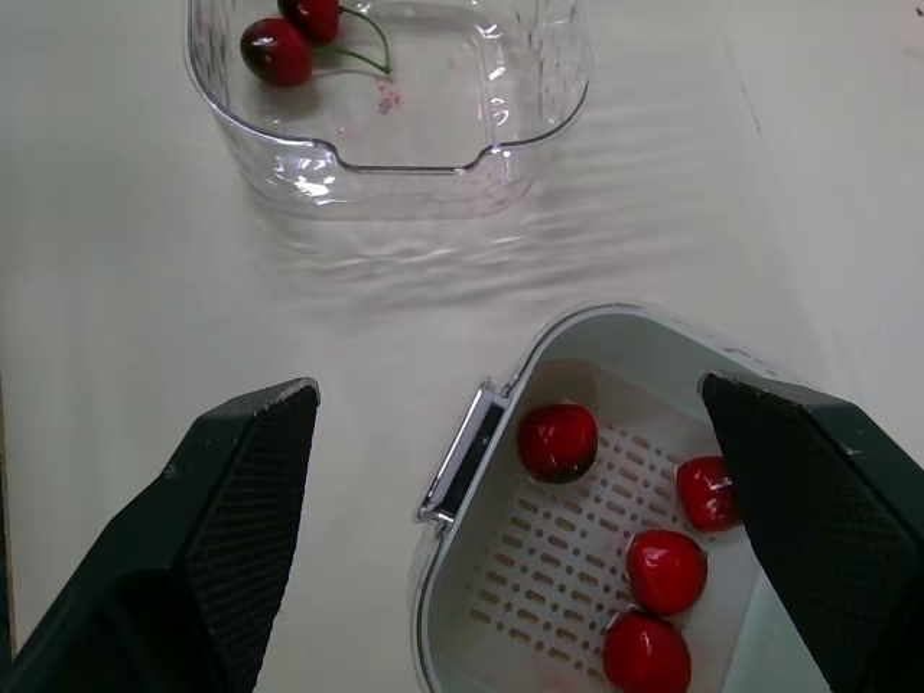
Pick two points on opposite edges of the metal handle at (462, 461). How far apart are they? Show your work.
Physical size ≈ 4.5 cm
Endpoints: (432, 521), (496, 394)
Size in pixels = √((496 − 432)² + (521 − 394)²) = 142 px
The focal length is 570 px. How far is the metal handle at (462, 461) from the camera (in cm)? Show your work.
Depth = focal length × physical size / size in pixels = 570 × 4.5 / 142 = 18.1 cm
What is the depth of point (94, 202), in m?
0.25
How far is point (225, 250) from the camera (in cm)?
25.5
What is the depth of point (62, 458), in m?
0.23
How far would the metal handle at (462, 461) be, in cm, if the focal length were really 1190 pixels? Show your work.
Depth = focal length × physical size / size in pixels = 1190 × 4.5 / 142 = 37.7 cm
